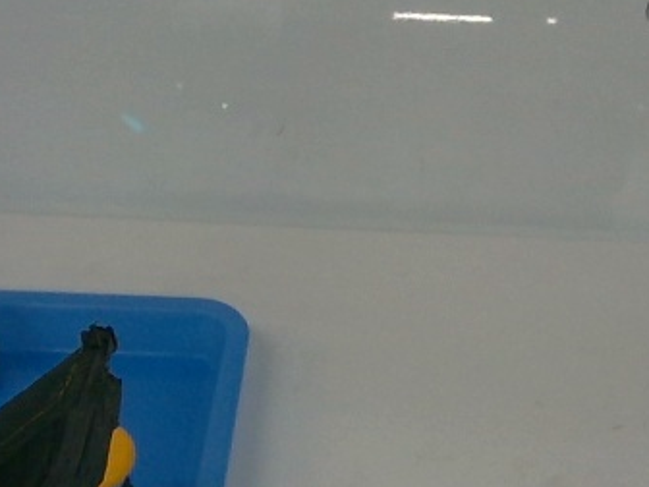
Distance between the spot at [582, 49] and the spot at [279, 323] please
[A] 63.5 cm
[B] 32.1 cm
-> [B] 32.1 cm
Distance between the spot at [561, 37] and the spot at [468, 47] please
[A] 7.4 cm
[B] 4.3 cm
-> [A] 7.4 cm
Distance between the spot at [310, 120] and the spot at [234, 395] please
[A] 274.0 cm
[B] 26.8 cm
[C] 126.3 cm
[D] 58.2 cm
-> [B] 26.8 cm
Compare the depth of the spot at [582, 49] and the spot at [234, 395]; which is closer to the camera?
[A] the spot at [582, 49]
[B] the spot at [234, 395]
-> [B] the spot at [234, 395]
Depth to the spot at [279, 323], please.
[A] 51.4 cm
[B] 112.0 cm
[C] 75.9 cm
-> [A] 51.4 cm
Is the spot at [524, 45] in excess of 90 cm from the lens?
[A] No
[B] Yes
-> [A] No
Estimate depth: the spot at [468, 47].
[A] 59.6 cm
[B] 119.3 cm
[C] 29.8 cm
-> [A] 59.6 cm
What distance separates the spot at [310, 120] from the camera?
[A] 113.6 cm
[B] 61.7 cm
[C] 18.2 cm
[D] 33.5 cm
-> [B] 61.7 cm
